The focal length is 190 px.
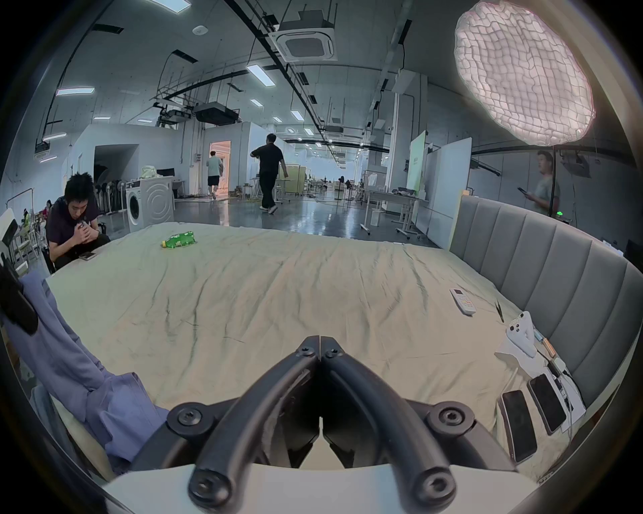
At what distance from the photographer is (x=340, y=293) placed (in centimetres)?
50.6

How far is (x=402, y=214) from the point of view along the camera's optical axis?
14.650ft

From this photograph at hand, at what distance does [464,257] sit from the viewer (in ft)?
2.679

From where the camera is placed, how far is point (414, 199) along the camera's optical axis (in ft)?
9.921

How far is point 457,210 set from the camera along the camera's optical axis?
0.910m

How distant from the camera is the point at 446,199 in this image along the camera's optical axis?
2.529 metres

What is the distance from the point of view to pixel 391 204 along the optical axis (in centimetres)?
543.9

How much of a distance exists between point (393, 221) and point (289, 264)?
433.5 cm

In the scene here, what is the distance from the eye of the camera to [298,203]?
5601 mm

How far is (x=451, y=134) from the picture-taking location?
4.878m

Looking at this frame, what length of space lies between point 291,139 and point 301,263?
7509 mm

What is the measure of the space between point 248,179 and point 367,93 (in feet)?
17.761

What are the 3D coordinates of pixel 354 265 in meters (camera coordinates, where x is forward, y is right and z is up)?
(0.689, 0.119, -0.031)

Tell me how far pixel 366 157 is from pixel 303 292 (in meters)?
7.197

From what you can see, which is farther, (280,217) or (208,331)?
(280,217)

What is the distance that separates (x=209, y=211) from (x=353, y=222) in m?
3.432

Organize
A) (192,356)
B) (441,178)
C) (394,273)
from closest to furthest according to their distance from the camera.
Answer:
(192,356), (394,273), (441,178)

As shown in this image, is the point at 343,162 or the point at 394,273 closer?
the point at 394,273

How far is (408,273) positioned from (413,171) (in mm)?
3916

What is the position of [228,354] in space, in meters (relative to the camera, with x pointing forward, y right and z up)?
(0.282, -0.165, -0.172)

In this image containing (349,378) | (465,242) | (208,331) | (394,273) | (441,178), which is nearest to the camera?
(349,378)

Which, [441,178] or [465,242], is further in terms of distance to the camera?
[441,178]

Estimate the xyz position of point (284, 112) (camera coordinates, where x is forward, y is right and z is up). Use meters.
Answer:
(5.948, -1.455, 5.650)
